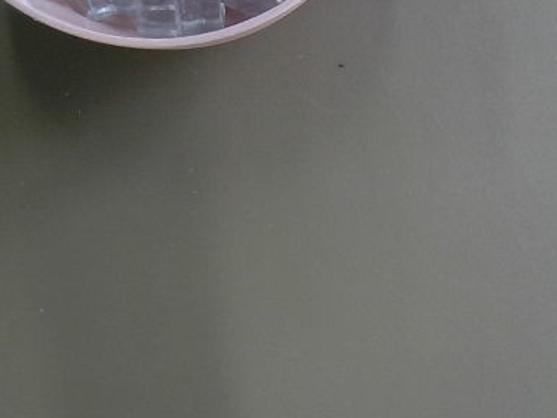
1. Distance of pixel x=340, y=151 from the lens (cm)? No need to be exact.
I'd say 36 cm.
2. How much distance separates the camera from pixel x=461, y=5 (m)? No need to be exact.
The camera is 0.35 m from pixel x=461, y=5.
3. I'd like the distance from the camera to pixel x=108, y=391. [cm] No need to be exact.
Roughly 37 cm.
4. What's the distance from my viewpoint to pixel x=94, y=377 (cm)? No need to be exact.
Approximately 37 cm.
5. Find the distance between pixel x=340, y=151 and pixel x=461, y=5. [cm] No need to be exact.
About 10 cm, straight-line.
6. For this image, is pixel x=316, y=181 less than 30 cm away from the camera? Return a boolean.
False
